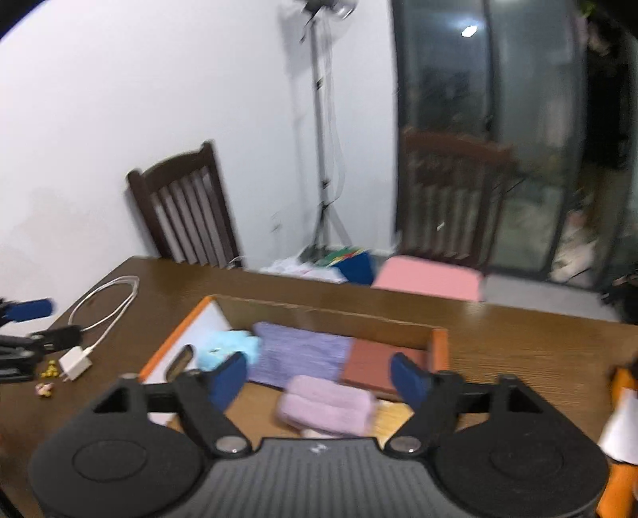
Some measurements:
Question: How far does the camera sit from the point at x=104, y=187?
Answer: ~59 centimeters

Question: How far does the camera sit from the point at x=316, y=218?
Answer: ~191 centimeters

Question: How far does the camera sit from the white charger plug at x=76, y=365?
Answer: ~36 centimeters

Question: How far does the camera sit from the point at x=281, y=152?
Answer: ~151 centimeters

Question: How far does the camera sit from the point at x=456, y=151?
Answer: ~84 centimeters

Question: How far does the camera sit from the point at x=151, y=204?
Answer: ~68 centimeters

